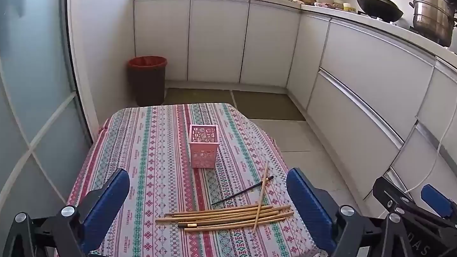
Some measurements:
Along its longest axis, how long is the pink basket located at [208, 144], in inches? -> 4.6 inches, roughly.
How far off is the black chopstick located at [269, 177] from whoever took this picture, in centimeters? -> 51.3 centimeters, roughly.
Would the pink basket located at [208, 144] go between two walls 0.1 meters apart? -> Yes
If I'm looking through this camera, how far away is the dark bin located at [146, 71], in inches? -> It's about 44.4 inches away.
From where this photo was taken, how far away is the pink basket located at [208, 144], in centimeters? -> Looks like 48.2 centimeters.
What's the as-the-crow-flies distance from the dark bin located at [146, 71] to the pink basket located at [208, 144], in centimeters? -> I get 82.3 centimeters.
